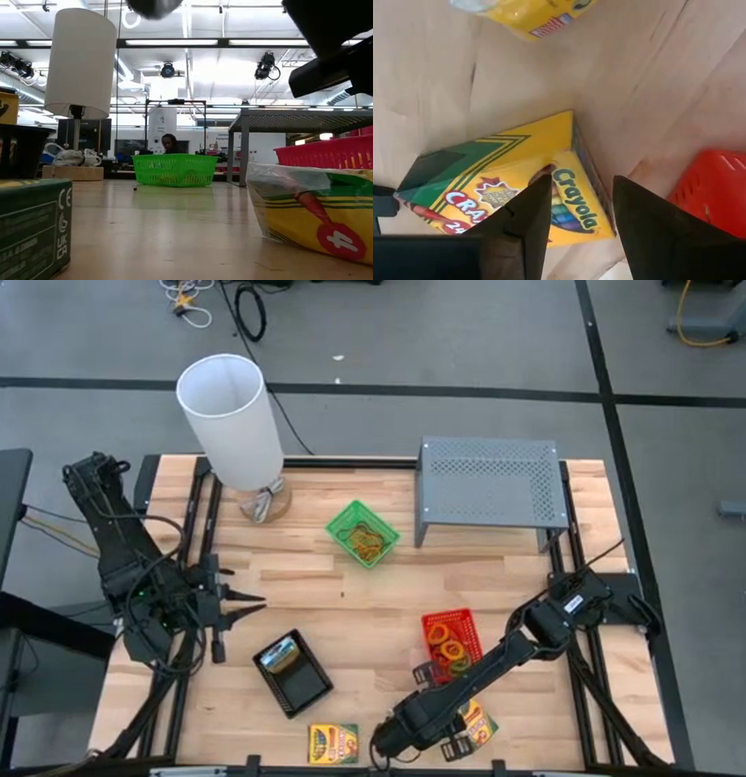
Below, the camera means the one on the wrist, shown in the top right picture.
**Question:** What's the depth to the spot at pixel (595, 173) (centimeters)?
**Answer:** 13.2 cm

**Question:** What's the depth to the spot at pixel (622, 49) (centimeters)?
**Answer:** 9.9 cm

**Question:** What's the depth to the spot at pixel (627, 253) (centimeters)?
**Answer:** 8.9 cm

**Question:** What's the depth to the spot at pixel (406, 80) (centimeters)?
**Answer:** 11.5 cm

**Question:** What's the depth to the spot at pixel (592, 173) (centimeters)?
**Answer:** 12.4 cm

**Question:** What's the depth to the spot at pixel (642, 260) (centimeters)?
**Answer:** 7.6 cm

